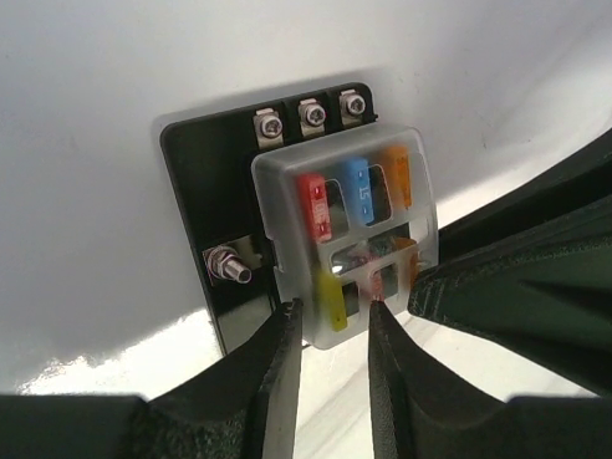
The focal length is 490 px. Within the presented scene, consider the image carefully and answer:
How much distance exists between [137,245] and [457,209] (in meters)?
0.125

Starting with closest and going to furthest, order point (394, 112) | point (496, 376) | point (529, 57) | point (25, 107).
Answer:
point (25, 107)
point (394, 112)
point (529, 57)
point (496, 376)

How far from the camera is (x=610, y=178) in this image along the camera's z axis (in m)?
0.131

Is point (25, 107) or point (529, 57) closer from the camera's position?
point (25, 107)

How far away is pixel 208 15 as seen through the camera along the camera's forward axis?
13.4 cm

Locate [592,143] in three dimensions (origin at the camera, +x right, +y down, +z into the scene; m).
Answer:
(0.085, -0.025, 0.140)

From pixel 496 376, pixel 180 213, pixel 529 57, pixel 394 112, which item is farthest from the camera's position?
pixel 496 376

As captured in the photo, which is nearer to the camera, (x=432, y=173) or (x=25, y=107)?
(x=25, y=107)

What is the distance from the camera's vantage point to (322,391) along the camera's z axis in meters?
0.185

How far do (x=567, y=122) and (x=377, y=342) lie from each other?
16.7 cm

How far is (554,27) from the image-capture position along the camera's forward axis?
0.203 metres

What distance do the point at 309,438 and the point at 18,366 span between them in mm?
106

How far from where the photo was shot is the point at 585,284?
125 mm

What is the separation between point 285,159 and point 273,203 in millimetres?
13

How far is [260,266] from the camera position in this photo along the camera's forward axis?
15.4 centimetres

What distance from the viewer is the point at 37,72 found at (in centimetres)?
11.9

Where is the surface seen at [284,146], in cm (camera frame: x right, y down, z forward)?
(-0.6, -2.5, 14.9)

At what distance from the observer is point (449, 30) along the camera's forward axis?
0.176 meters

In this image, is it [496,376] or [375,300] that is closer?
[375,300]

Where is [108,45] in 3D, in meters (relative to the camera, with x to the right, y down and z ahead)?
(-0.049, -0.045, 0.124)

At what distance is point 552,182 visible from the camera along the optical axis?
0.459 ft

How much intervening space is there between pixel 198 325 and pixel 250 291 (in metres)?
0.019

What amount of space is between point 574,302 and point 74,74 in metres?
0.141
